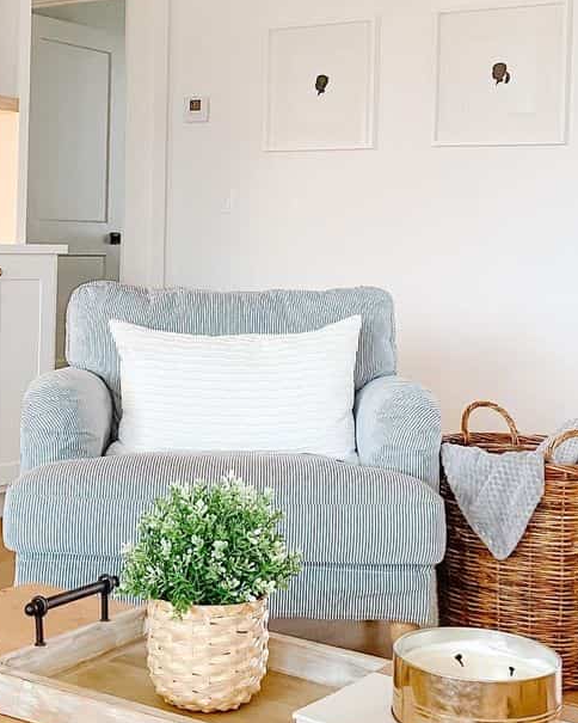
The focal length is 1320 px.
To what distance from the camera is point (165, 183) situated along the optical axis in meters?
5.42

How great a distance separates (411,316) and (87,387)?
225 cm

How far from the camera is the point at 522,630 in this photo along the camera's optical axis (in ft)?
9.17

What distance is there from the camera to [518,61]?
15.0ft

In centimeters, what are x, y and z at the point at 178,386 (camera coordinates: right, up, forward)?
(-23, -5, 280)

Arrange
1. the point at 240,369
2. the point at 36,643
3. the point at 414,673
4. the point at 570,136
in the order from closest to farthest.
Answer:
the point at 414,673, the point at 36,643, the point at 240,369, the point at 570,136

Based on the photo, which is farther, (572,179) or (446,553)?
(572,179)

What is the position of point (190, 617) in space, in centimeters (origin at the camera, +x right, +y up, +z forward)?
(-10, -26, 141)

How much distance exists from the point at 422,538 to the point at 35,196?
443 centimetres

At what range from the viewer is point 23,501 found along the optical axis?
244cm

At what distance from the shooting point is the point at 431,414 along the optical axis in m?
2.73

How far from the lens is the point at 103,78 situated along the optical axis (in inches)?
271

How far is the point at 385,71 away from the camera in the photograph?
15.9 ft

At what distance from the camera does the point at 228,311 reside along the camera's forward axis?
308 cm

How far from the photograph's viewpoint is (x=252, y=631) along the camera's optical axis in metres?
1.45

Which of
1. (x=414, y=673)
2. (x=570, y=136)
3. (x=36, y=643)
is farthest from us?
(x=570, y=136)

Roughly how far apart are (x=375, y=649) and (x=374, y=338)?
684 mm

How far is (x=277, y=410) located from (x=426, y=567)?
48cm

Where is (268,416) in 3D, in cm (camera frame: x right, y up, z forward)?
(-5, -11, 280)

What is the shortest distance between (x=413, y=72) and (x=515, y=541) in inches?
98.3

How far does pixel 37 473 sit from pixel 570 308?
2540 millimetres

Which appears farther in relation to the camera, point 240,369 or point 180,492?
point 240,369
